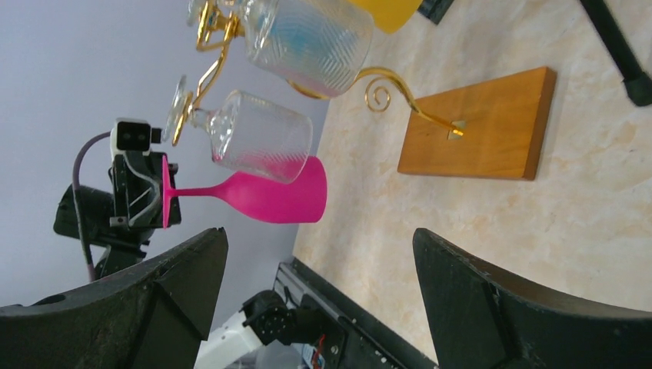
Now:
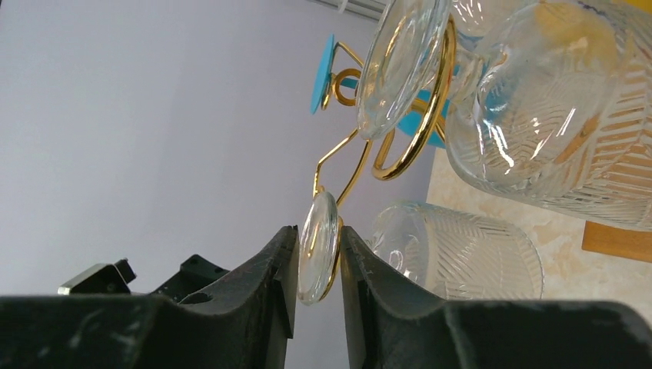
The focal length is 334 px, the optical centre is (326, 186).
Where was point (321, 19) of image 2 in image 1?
out of view
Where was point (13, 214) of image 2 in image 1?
out of view
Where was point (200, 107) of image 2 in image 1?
[105, 47]
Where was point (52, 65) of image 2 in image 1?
out of view
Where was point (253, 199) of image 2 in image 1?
hidden
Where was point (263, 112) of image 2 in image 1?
[171, 60]
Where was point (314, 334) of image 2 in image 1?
hidden
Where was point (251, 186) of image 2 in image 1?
hidden
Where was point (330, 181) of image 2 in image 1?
hidden
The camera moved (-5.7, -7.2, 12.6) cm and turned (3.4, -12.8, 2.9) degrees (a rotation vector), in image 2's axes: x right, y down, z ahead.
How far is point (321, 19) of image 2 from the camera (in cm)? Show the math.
Same point in image 1: out of view, so can't triangulate
Depth ≈ 76.4 cm
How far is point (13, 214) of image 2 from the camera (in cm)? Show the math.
Same point in image 1: out of view, so can't triangulate
Depth ≈ 63.7 cm
